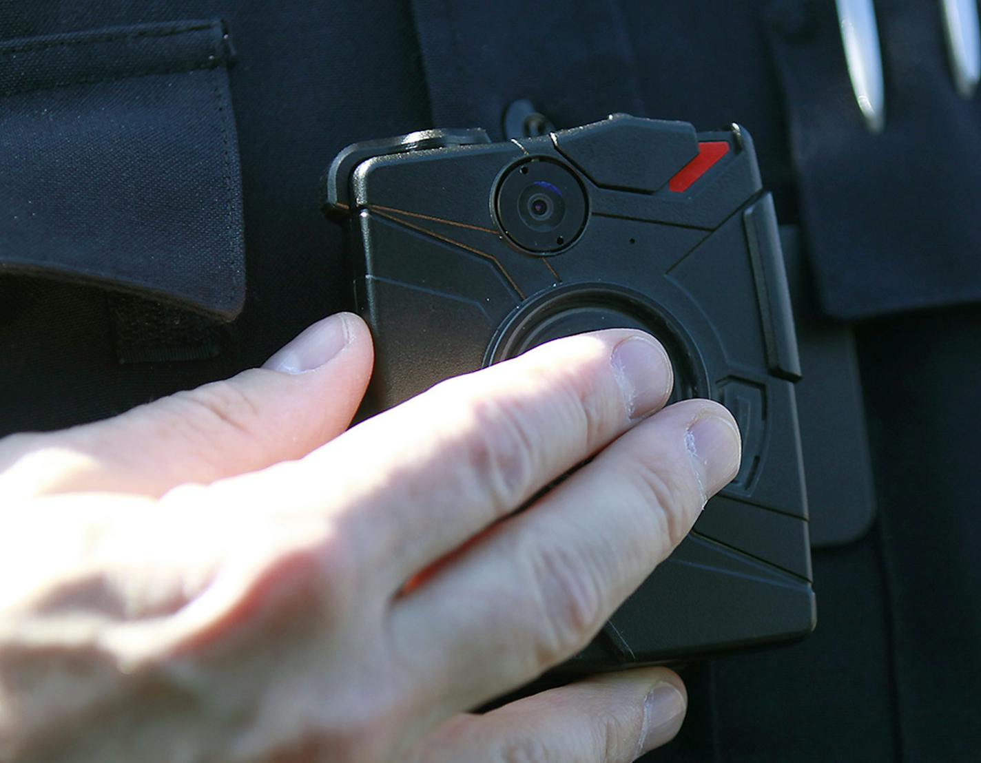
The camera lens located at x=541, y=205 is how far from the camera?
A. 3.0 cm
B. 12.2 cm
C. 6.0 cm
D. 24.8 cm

D

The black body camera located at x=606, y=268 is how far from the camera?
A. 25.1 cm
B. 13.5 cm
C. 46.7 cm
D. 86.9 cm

A

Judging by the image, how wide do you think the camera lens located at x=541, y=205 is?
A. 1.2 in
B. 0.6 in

B

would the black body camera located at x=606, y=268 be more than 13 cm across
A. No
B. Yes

A

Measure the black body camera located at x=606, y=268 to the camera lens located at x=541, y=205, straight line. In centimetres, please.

1.5 cm.

